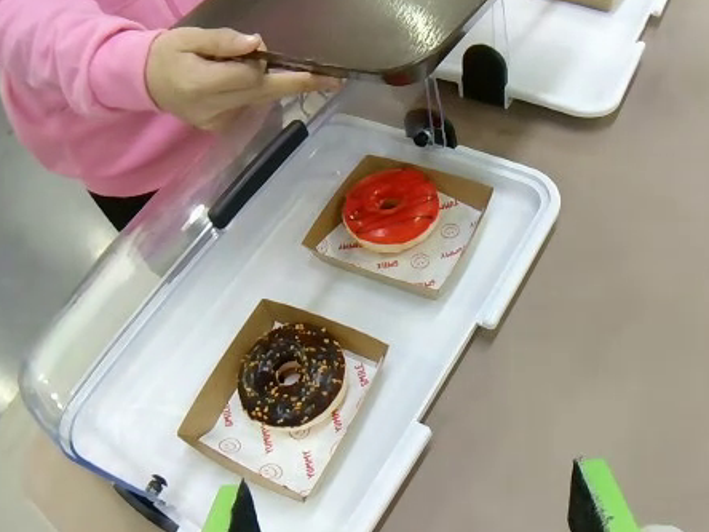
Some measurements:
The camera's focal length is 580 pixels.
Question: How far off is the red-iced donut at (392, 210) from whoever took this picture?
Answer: Roughly 53.1 cm.

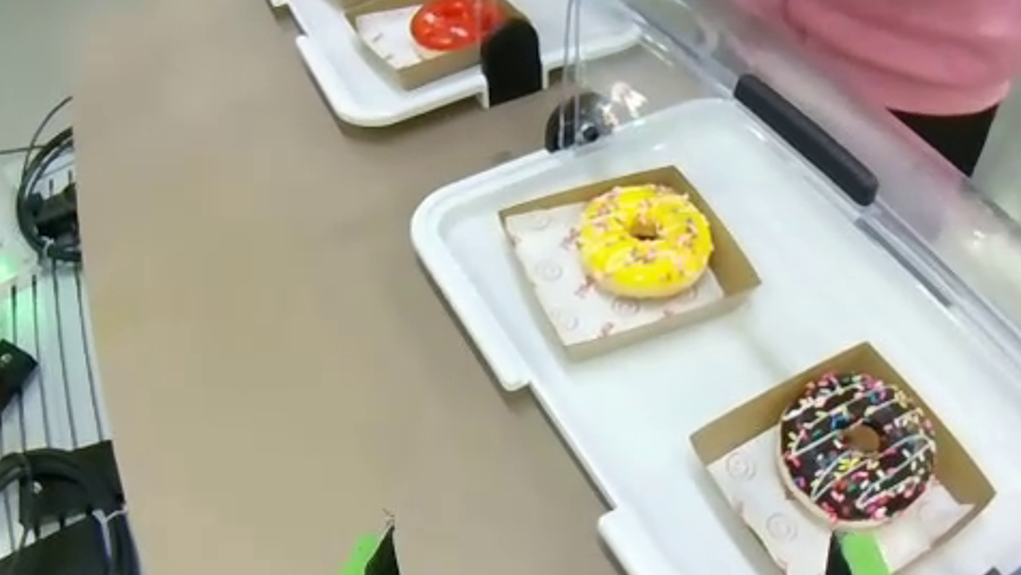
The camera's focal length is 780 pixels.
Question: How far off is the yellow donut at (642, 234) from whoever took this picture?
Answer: Roughly 54.9 cm.

